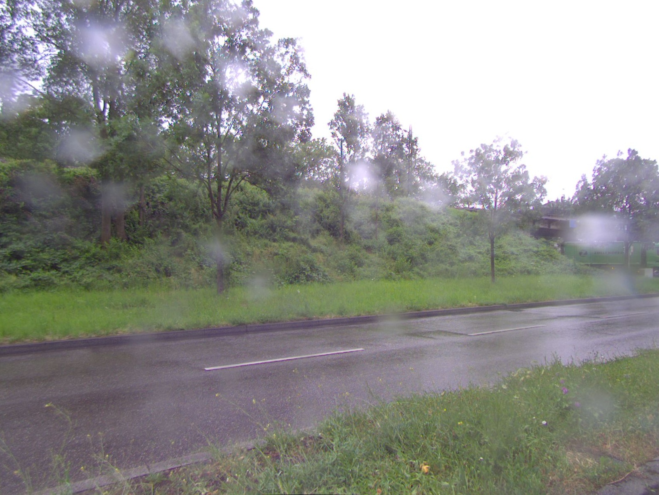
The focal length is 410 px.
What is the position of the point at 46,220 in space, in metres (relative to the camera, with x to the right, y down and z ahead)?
(-11.51, -1.07, 15.91)

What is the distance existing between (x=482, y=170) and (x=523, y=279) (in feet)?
23.0

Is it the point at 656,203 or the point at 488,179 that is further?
the point at 656,203

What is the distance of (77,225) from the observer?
16.2m

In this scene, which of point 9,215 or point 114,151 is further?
point 9,215

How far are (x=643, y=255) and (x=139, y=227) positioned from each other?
5151 cm

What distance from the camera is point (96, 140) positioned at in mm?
11685

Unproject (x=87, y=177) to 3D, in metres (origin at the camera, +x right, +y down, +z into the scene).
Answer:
(-12.65, -3.50, 20.54)

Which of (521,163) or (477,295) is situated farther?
(521,163)

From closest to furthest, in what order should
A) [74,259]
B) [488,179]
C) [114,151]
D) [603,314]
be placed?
[114,151]
[603,314]
[74,259]
[488,179]

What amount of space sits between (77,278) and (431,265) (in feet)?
57.7

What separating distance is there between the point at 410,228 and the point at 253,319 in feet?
68.3

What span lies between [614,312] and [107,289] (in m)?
16.1

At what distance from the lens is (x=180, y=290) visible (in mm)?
13506

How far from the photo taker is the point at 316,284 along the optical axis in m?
16.3

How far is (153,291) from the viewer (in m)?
12.7

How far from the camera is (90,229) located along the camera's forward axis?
57.0ft

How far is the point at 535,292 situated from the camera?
17.2 metres

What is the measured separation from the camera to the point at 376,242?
2523cm

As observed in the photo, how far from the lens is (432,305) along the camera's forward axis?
43.2 feet

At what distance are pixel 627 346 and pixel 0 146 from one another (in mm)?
54574

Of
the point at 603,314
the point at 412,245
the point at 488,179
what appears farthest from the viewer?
the point at 412,245

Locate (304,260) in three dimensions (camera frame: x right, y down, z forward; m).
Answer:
(-1.15, 0.58, 18.69)
